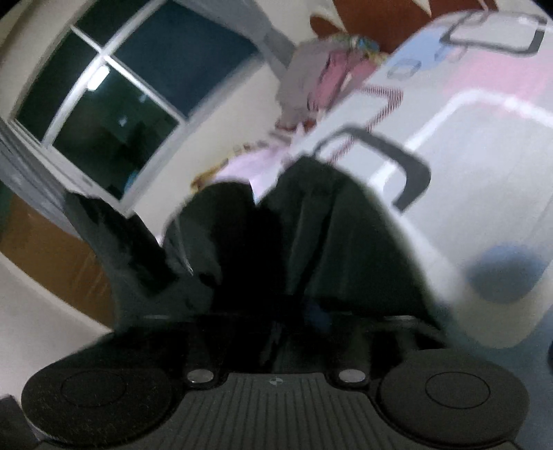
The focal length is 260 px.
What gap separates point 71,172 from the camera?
4.796ft

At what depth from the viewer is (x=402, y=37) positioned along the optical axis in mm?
837

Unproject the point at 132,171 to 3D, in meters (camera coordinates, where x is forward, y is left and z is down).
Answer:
(1.655, 1.080, -0.507)

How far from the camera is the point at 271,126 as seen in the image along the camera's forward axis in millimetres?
1722

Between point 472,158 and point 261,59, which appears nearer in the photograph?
point 472,158

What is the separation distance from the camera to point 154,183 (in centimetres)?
171.9

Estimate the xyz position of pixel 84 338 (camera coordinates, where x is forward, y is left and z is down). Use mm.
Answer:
(1845, 1875, 964)

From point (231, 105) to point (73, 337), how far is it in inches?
97.46

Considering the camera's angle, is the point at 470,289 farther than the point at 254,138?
No

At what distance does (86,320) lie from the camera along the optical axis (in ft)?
6.442

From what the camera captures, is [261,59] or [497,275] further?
[261,59]

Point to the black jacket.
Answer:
[346,249]

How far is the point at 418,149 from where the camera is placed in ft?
0.847

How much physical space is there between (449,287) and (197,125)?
181.9cm

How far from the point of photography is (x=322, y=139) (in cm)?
43.7

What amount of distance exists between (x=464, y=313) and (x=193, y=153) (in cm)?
184.3

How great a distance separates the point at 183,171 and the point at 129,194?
18.55 inches

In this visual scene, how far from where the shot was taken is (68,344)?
1.642 meters
